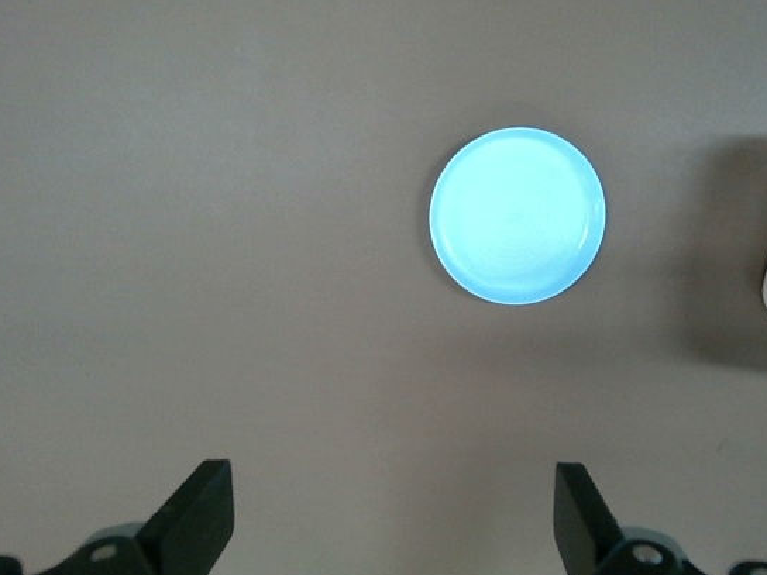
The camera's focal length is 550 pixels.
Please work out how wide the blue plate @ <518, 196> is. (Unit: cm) ~18.3 cm.
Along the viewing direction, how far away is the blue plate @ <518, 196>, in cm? ~58.2 cm.
